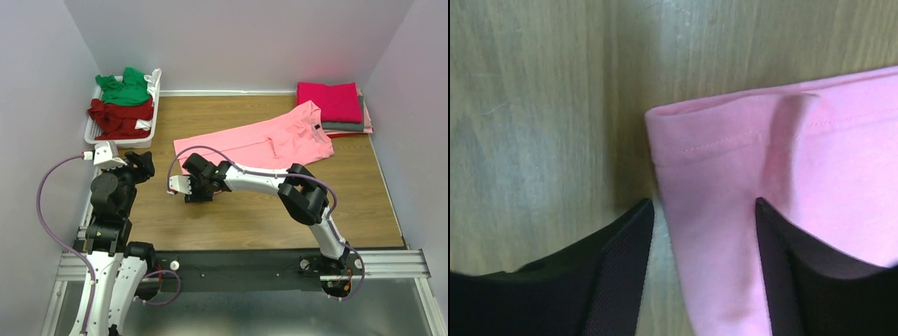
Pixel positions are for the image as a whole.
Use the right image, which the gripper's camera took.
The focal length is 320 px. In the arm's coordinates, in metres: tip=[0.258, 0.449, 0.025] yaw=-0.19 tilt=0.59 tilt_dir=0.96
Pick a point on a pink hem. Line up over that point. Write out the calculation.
Pink hem: pixel (713, 234)
Spot straight below the gripper: (697, 196)
Error right in the picture ≈ 0.007 m
Error up in the picture ≈ -0.023 m
Picture right, in the arm's axes = (cos(yaw), sin(yaw)) = (cos(-0.19), sin(-0.19)) = (0.982, -0.189)
Picture up, in the arm's axes = (-sin(yaw), cos(yaw)) = (0.189, 0.982)
Move = error right × picture right + error up × picture up = 0.007 × (0.982, -0.189) + (-0.023) × (0.189, 0.982) = (0.003, -0.024) m
Goal = tip + move = (0.258, 0.449) + (0.003, -0.024) = (0.261, 0.425) m
Length of the move = √(0.003² + (-0.024)²) = 0.024 m
Already lined up (within 0.02 m)? 0.024 ≥ 0.02, so no
